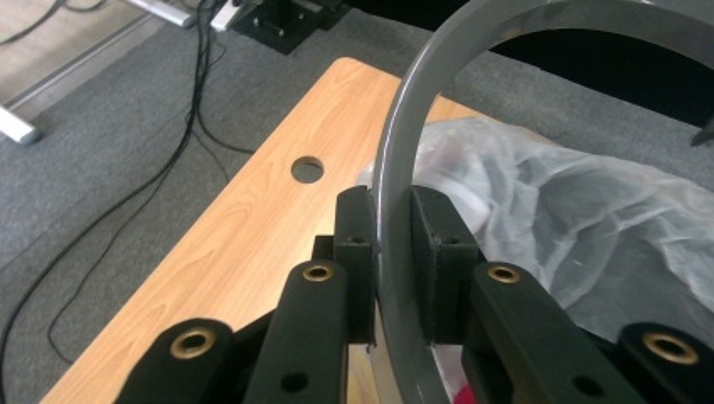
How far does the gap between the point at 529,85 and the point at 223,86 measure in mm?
1233

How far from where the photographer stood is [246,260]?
0.475 m

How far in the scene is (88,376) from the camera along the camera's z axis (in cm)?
40.1

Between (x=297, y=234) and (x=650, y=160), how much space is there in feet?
4.817

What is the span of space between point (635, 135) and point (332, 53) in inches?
49.28

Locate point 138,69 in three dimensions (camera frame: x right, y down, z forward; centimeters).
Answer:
(-86.1, -52.3, 143.3)

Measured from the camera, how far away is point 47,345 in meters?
0.955

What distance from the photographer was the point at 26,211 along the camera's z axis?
1.126 metres

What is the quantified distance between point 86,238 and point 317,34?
3.869 ft

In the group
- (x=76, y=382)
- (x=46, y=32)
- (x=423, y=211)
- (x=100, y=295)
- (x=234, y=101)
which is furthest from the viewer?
(x=46, y=32)

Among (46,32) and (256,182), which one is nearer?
(256,182)

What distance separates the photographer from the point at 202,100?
137.6 centimetres

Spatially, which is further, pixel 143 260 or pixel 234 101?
pixel 234 101

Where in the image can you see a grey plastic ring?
(396, 169)

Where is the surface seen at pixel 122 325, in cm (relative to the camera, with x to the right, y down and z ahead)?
(-27.7, 14.6, 42.8)

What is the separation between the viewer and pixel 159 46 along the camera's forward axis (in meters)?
1.499

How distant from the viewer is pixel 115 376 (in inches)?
15.86

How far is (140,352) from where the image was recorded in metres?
0.416
